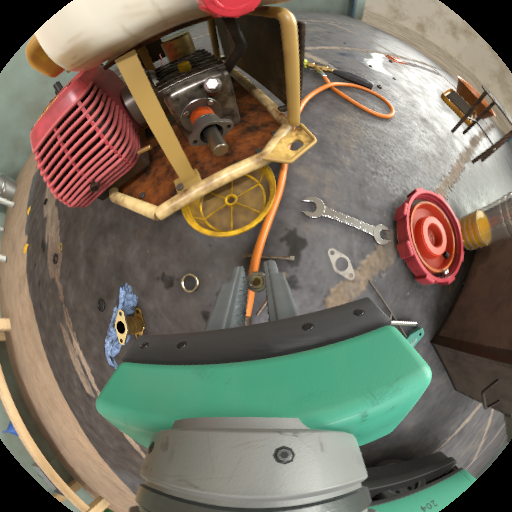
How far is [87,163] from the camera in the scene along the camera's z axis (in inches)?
6.18

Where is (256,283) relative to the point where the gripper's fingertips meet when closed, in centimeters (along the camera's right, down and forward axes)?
(0.1, 0.9, -0.1)

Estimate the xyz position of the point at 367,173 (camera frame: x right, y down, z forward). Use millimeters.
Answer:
(214, -159, 297)

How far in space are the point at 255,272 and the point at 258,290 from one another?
1.8 centimetres

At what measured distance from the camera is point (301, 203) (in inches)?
11.78

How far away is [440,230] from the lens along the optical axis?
0.236 metres

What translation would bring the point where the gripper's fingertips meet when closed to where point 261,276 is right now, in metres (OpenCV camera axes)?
(0.006, 0.001, -0.002)

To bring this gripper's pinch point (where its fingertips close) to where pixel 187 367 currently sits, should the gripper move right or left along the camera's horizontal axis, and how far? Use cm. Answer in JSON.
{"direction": "left", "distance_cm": 2.3}

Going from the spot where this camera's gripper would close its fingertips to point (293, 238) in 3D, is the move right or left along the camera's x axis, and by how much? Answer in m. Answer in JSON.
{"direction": "right", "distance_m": 0.059}

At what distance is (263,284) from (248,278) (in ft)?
0.051

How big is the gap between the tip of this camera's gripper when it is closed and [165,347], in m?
0.125

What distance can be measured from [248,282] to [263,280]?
1.5 centimetres

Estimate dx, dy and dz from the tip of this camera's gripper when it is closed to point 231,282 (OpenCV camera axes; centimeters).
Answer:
(-1.9, 0.2, -3.9)

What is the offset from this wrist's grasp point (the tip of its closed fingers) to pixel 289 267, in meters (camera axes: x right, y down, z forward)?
(0.051, -0.001, 0.099)

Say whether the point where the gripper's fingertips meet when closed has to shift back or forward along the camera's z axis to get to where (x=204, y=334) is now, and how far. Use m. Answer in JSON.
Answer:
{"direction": "back", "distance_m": 0.112}

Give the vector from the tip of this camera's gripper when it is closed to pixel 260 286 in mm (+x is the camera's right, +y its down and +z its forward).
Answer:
(5, 11, -4)

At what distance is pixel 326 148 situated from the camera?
0.314 m

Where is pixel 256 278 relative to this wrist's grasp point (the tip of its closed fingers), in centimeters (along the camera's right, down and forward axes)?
(0.1, 0.4, 0.0)

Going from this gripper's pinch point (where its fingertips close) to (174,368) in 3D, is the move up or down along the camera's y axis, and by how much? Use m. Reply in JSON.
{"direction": "down", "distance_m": 0.021}

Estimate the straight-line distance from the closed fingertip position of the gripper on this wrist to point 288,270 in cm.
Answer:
11.0
